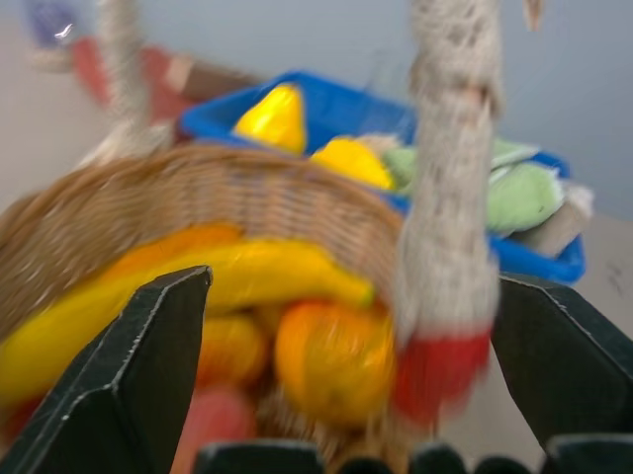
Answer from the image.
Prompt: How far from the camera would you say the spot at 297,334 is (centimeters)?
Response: 19.1

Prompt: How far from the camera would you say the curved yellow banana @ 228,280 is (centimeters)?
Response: 19.9

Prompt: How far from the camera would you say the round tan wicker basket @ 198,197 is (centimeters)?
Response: 23.9

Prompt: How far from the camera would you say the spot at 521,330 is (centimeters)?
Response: 8.1

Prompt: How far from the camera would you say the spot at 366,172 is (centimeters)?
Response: 32.9

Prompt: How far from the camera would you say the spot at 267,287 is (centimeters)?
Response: 20.2

